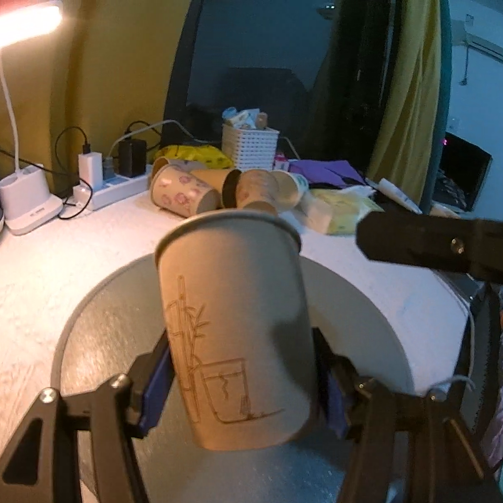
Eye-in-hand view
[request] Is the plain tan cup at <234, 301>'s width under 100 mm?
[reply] Yes
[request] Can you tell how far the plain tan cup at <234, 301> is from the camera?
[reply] About 83 mm
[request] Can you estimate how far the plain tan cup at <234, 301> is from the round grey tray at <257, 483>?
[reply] About 123 mm
